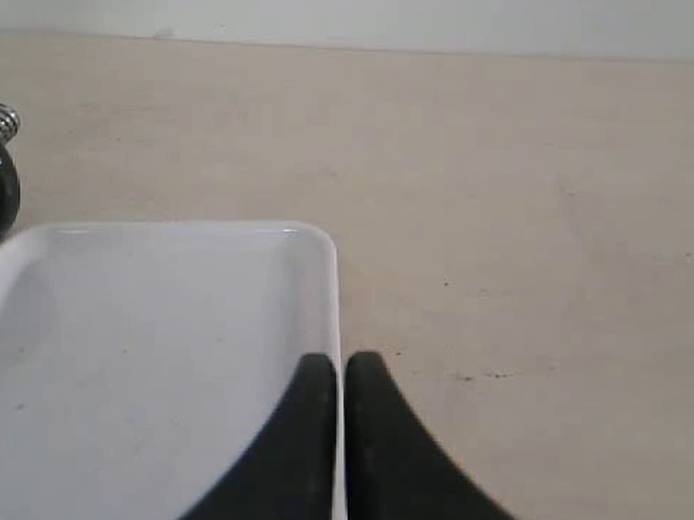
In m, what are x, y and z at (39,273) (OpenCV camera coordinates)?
(-0.174, 0.007, 0.405)

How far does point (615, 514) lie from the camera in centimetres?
29.7

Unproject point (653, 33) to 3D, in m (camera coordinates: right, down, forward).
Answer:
(0.272, -0.202, 0.622)

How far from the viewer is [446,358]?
0.36 m

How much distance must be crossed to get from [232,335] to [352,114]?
25.3cm

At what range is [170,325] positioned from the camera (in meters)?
0.38

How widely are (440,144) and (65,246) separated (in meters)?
0.27

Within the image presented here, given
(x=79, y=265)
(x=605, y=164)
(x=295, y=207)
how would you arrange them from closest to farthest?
1. (x=79, y=265)
2. (x=295, y=207)
3. (x=605, y=164)

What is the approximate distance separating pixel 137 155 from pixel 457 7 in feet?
1.03

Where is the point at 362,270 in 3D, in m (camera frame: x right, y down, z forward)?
(0.009, 0.006, 0.411)

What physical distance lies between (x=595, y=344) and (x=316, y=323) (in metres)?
0.14

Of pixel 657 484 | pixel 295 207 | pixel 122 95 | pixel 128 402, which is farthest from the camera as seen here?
pixel 122 95

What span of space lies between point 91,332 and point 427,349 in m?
0.17

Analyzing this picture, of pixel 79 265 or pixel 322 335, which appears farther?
pixel 79 265

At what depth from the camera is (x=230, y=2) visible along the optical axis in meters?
0.64

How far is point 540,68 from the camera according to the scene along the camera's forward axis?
2.077 feet

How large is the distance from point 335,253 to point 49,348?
0.523 ft

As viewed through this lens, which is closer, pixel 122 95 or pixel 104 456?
pixel 104 456

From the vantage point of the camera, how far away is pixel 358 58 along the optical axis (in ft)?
2.12

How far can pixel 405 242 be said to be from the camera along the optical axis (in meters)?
0.43

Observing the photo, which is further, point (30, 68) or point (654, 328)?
point (30, 68)

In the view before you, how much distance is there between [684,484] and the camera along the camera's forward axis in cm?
30.8

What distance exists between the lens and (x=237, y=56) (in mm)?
642
